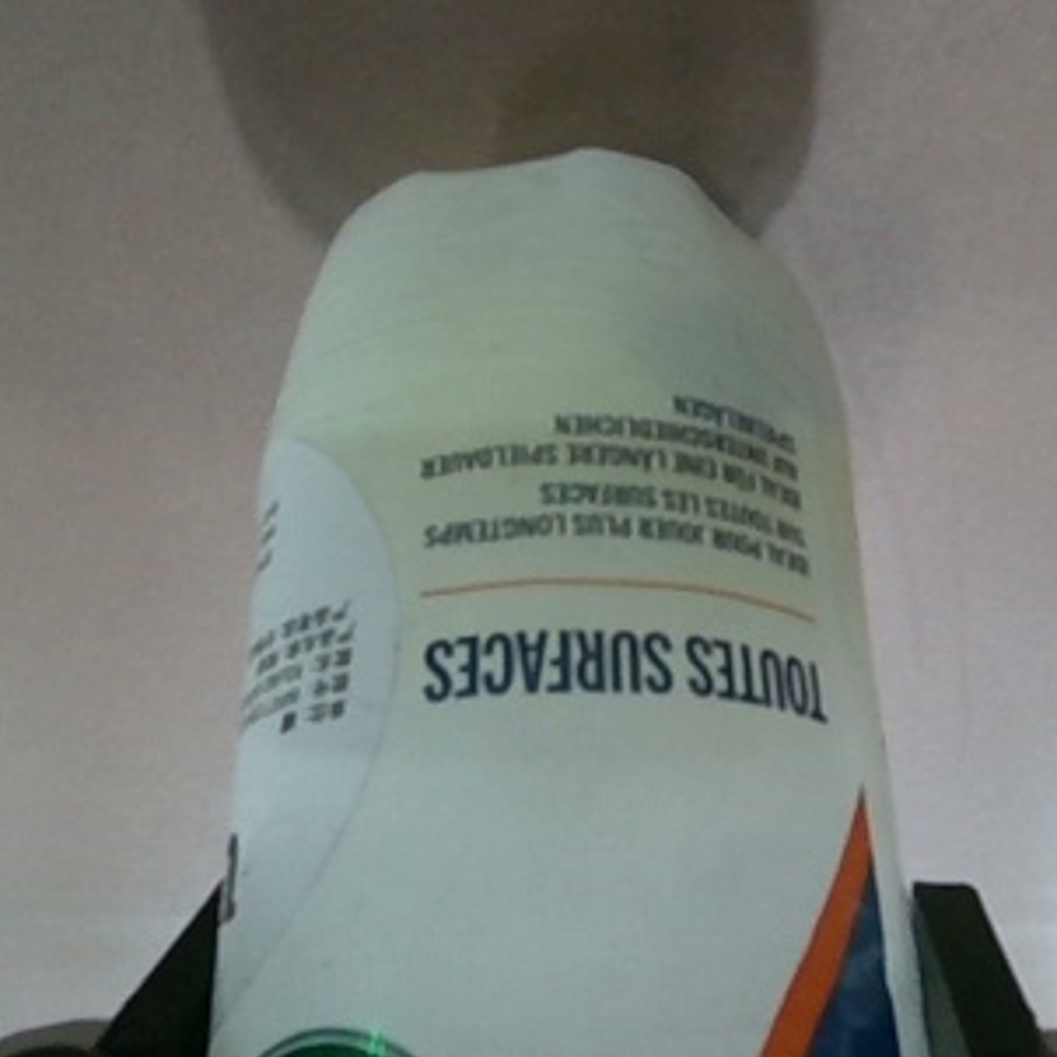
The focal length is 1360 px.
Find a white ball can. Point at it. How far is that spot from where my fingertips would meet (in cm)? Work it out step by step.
Where the fingertips would meet: pixel (597, 983), depth ≈ 16.4 cm
White ball can: pixel (568, 981), depth ≈ 10.9 cm
Forward = object depth − fingertip depth = 10.9 − 16.4 = -5.5 cm
Right of the fingertips ≈ 0.1 cm
Down from the fingertips ≈ -2.1 cm
Distance = √(forward² + right² + down²) = √((-5.5)² + 0.1² + (-2.1)²) = 5.9 cm
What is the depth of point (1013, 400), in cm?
23.6
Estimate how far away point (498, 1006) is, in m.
0.11
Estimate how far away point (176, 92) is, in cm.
17.6
